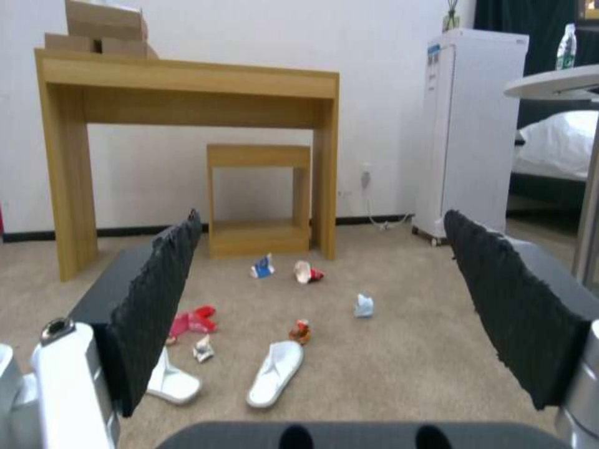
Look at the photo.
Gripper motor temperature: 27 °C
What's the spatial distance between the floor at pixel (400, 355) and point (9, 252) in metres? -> Approximately 2.12 m
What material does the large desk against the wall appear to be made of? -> The large desk appears to be made of light-coloured wood.
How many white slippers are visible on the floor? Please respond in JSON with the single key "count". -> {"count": 2}
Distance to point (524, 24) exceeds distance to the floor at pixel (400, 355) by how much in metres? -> Approximately 1.49 m
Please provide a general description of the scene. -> The photo shows an indoor room with a beige floor, on which footwear and several small crumpled items are scattered between two dark gripper fingers. A wooden desk with boxes on top and a smaller wooden piece of furniture stand against a pale wall. On the right are a tall white appliance resembling a refrigerator, part of a round table and what appears to be a bed.
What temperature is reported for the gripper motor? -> The reported gripper motor temperature is 27 °C.
